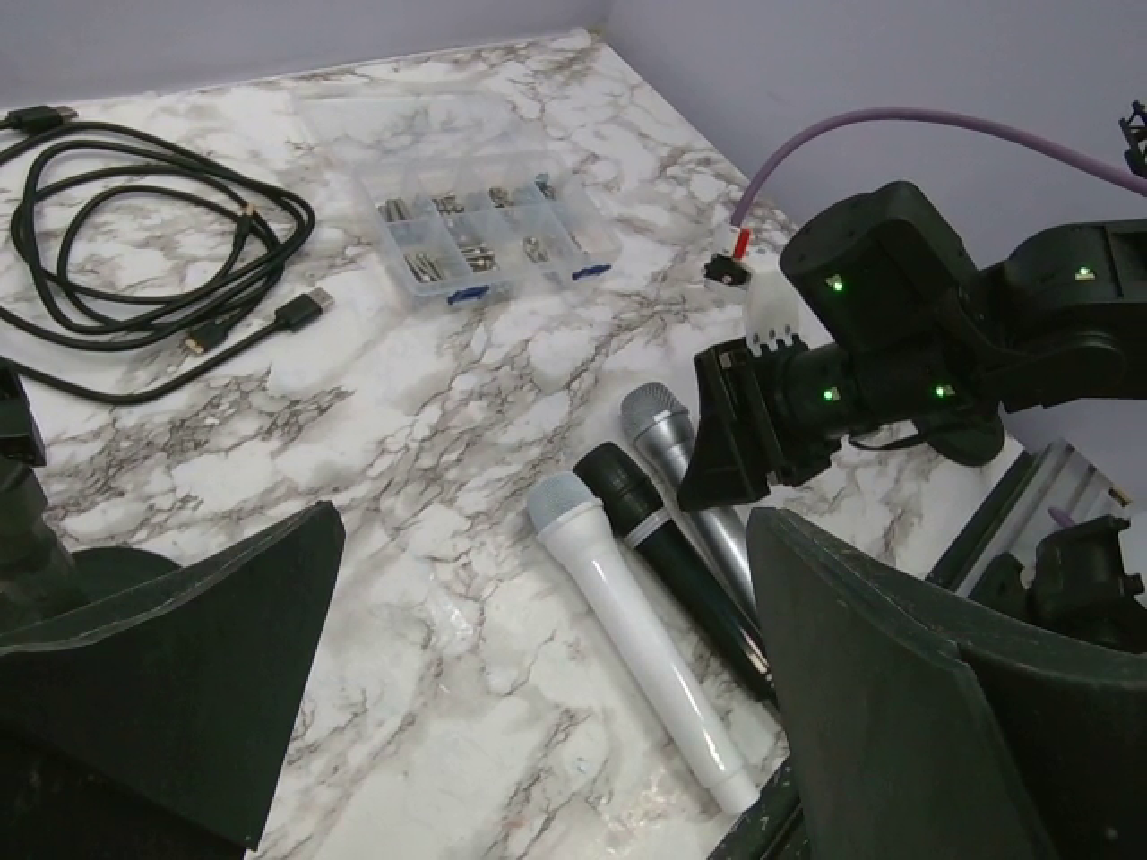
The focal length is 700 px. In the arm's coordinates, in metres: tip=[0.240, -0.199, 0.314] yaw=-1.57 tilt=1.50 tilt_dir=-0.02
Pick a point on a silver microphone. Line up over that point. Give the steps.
Silver microphone: pixel (655, 420)
Where the gripper would land: (389, 775)
Error right in the picture: about 0.150 m
Error up in the picture: about 0.242 m
Picture right, in the arm's axes = (cos(yaw), sin(yaw)) = (cos(-1.57), sin(-1.57)) = (0.001, -1.000)
Picture up, in the arm's axes = (-sin(yaw), cos(yaw)) = (1.000, 0.001)
Move = error right * picture right + error up * picture up = 0.150 * (0.001, -1.000) + 0.242 * (1.000, 0.001) = (0.242, -0.150) m
Goal = tip + move = (0.240, -0.199) + (0.242, -0.150) = (0.482, -0.349) m
Distance to move = sqrt(0.242^2 + (-0.150)^2) = 0.285 m
Lined up already (within 0.02 m)? 0.285 >= 0.02, so no
